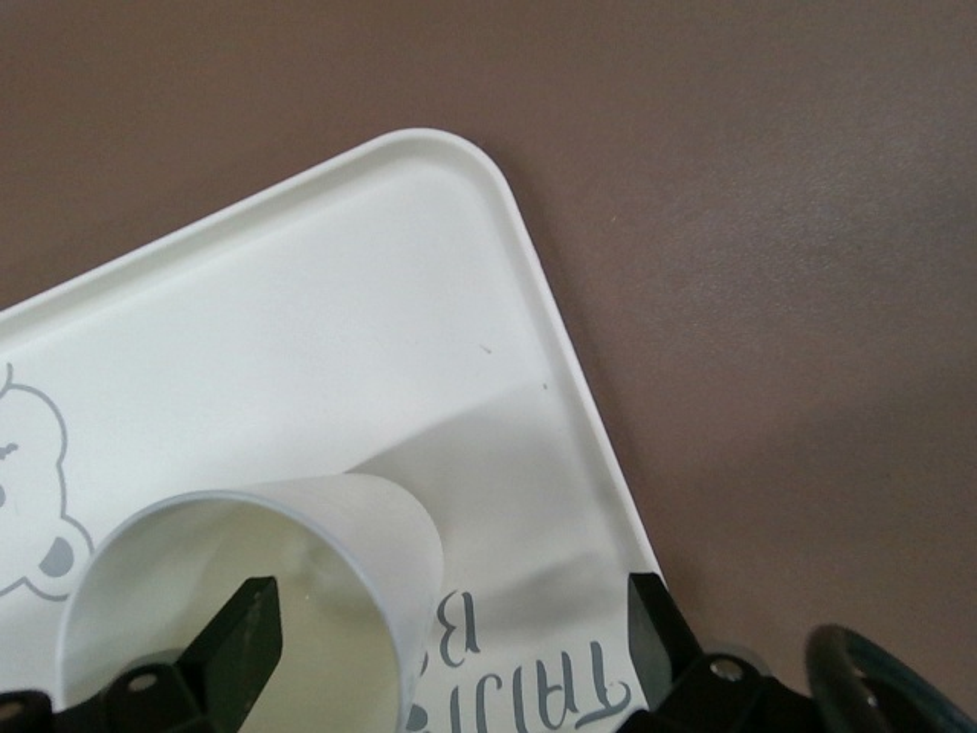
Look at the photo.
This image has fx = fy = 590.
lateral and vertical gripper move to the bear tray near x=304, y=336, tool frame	Left by 2.1 in; up by 2.6 in.
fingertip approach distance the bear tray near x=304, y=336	1.8 in.
